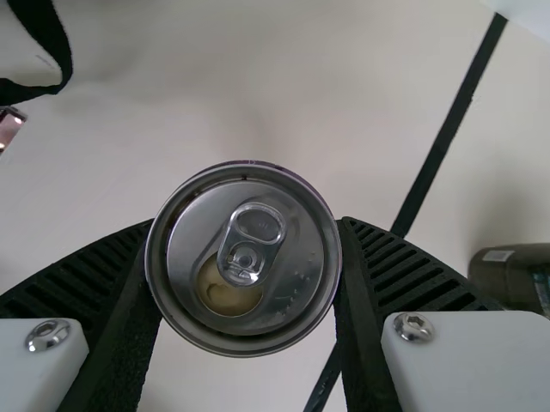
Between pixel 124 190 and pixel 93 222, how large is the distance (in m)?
0.044

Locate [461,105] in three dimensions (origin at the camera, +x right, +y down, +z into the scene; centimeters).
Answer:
(21.4, -11.5, 38.5)

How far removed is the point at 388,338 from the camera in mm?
64

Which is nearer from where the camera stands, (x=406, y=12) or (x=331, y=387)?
(x=331, y=387)

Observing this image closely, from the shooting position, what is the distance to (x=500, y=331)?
0.062m

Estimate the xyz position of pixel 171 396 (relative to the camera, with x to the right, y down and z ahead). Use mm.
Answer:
(-100, 184, 323)

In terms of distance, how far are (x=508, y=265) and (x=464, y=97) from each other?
0.644 feet

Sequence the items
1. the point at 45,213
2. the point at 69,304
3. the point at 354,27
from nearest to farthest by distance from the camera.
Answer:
the point at 69,304
the point at 45,213
the point at 354,27

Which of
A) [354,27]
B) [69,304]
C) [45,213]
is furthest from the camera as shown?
[354,27]

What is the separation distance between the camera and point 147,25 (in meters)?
0.357

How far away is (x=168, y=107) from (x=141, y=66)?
0.175 ft

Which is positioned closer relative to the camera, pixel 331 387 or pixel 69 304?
pixel 69 304

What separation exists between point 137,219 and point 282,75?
215 millimetres

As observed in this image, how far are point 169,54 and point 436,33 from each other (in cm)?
30.4

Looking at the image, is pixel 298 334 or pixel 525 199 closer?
pixel 298 334

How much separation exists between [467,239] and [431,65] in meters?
0.201

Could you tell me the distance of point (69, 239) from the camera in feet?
1.077

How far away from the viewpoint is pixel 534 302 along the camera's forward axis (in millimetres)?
281

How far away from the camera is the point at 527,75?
397mm

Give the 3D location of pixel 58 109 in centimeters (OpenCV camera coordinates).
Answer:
(-22.0, -9.8, 33.9)

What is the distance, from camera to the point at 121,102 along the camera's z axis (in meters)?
0.347

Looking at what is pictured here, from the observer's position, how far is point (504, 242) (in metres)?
0.374

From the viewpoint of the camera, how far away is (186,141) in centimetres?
34.9
